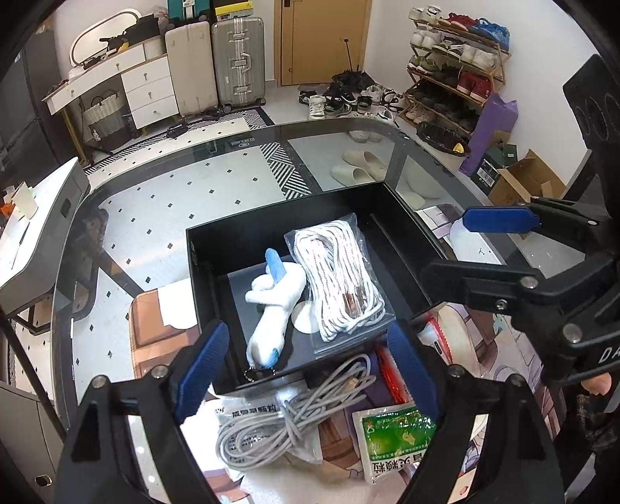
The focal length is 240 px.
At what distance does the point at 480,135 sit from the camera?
928 mm

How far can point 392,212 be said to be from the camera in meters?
0.199

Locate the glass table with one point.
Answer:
(154, 201)

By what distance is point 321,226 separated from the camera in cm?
20.1

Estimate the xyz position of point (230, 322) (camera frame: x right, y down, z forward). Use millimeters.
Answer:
(-67, 55, 190)

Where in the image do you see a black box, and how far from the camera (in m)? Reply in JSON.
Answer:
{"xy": [216, 240], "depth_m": 0.176}

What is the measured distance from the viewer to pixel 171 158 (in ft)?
1.154

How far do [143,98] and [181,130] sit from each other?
0.406m

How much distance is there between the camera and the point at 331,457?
0.135 meters

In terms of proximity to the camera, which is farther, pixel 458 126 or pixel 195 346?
pixel 458 126

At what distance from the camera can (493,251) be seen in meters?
0.260

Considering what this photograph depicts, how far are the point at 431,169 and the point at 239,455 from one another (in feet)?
1.619

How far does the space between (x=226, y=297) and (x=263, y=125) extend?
137.2 centimetres

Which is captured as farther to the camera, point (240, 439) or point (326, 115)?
point (326, 115)

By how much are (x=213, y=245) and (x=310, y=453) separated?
0.173 m

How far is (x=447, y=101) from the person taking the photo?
1121 millimetres

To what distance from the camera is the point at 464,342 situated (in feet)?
0.620

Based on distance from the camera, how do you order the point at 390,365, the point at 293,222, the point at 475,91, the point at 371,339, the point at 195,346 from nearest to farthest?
1. the point at 195,346
2. the point at 371,339
3. the point at 390,365
4. the point at 293,222
5. the point at 475,91

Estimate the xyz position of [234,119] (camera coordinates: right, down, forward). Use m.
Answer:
(-0.489, -0.903, 1.322)

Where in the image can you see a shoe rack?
[457,73]

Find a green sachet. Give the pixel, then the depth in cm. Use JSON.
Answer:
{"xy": [395, 437], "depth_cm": 13.2}
